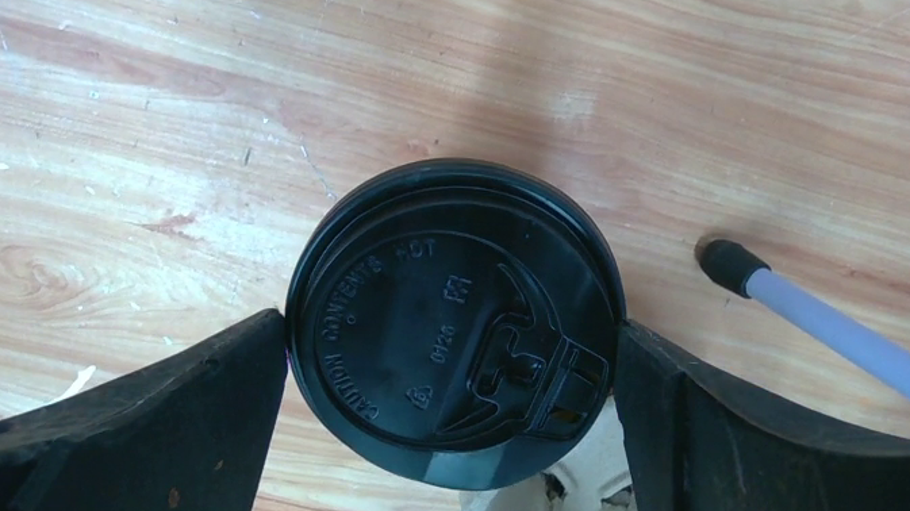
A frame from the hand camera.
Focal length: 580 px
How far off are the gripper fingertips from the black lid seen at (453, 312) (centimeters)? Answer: Around 1.3 cm.
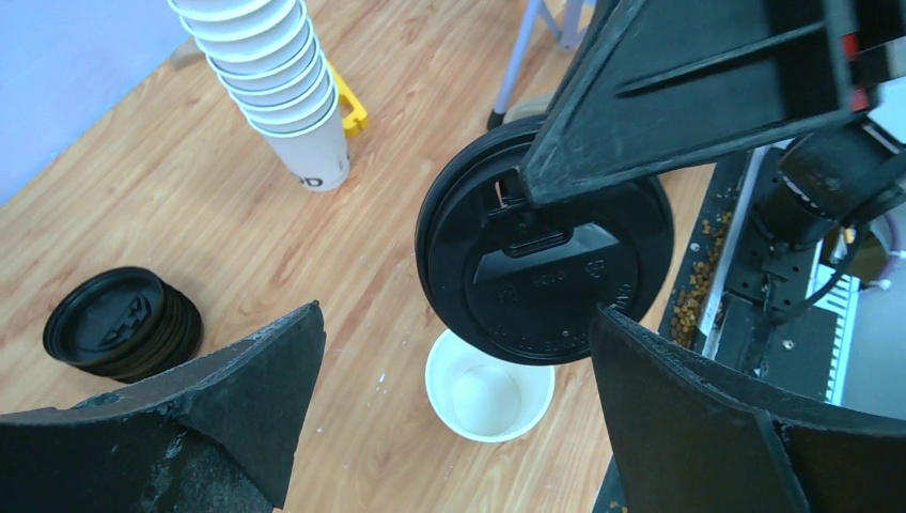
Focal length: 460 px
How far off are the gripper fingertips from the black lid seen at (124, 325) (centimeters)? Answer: Around 36.5 cm.
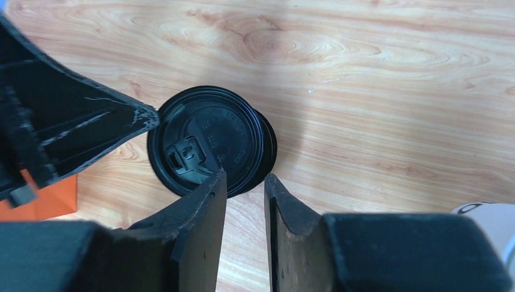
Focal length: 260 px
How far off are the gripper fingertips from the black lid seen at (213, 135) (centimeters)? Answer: Around 8.1 cm.
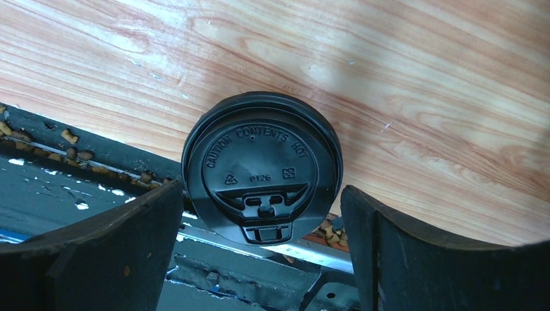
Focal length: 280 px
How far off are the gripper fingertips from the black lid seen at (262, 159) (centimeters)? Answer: Around 1.8 cm.
